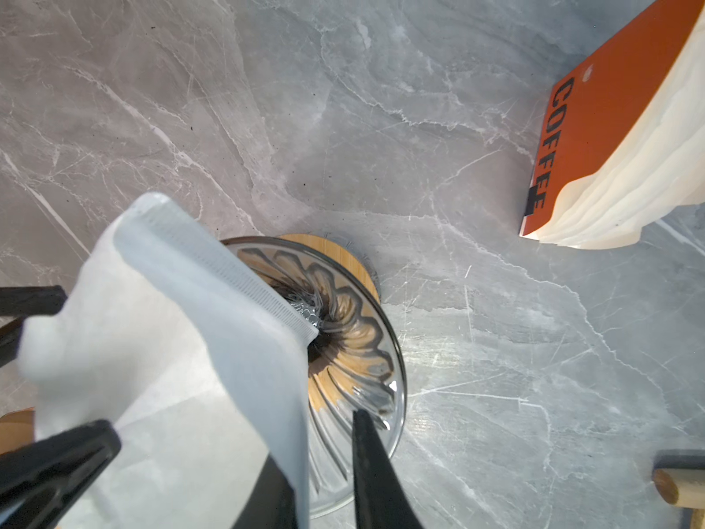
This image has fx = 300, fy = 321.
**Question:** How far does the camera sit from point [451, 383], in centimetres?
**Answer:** approx. 29.4 centimetres

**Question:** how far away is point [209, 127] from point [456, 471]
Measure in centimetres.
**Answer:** approx. 38.8 centimetres

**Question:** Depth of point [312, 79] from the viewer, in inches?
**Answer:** approx. 10.3 inches

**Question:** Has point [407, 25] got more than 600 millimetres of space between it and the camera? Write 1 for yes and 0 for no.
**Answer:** 0

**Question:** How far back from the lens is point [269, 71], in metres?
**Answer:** approx. 0.260 metres

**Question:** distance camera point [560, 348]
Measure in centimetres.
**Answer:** approx. 29.3 centimetres

